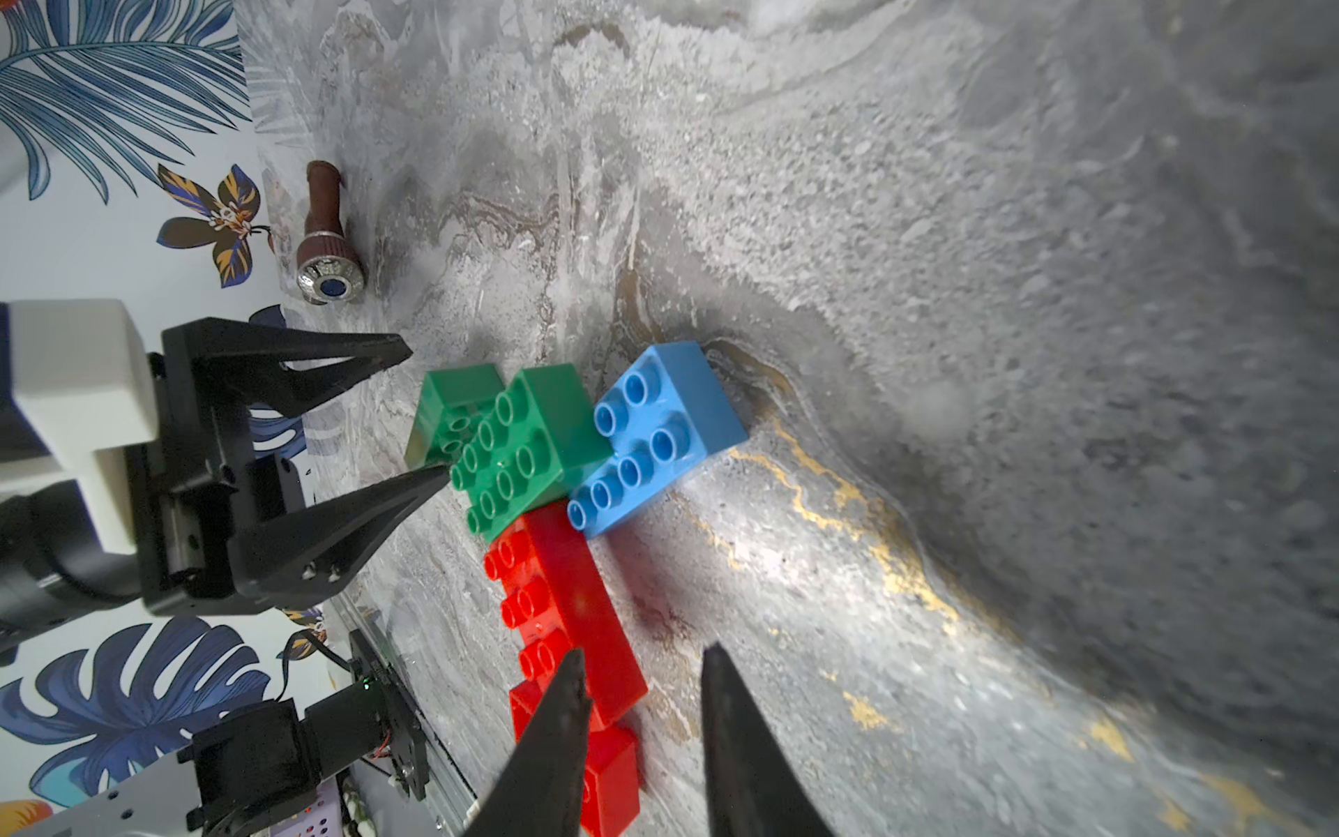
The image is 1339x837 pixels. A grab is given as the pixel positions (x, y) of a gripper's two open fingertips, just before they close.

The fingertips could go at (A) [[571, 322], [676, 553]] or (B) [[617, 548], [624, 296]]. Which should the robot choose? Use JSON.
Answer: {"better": "A", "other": "finger_hits_object"}

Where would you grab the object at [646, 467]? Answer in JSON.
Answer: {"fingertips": [[578, 349], [666, 525]]}

